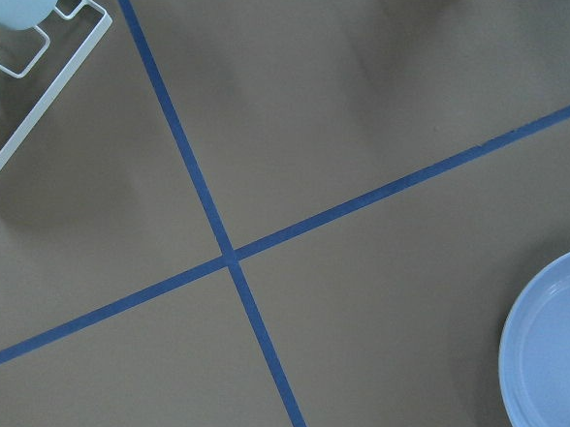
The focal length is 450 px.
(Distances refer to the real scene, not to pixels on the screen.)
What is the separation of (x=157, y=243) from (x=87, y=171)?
88 millimetres

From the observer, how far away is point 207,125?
392mm

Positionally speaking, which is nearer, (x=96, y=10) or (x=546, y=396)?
(x=546, y=396)

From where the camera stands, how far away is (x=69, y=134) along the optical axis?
1.287 feet

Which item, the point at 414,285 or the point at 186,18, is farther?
the point at 186,18

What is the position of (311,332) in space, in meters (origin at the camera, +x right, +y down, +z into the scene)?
(0.022, 0.098, 0.371)

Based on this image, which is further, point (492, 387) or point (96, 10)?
point (96, 10)

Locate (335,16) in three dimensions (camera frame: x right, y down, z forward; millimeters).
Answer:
(45, -175, 405)

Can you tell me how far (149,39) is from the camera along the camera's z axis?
1.321 ft

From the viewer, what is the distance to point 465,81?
1.299 feet

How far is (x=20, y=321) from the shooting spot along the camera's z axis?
0.37m

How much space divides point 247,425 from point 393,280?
0.551 feet

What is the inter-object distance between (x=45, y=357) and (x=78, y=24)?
0.29 m

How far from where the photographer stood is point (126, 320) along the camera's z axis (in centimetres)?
37.3

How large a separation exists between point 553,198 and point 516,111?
0.263ft

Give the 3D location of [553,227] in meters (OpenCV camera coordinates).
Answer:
(0.226, 0.012, 0.382)

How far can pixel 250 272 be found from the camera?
1.237ft

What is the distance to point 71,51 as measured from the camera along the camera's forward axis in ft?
1.31

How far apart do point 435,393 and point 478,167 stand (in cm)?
19.2

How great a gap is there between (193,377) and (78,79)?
0.28 m

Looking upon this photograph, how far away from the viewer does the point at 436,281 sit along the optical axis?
37.6cm
